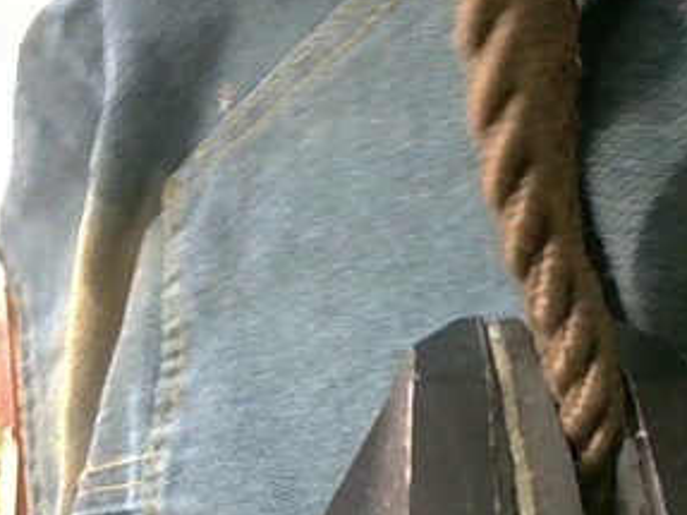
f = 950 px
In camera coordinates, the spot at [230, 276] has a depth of 8.6 in.
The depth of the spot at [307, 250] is 7.4 in.
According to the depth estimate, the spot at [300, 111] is 7.6 in from the camera.
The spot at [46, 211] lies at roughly 13.7 in from the camera.
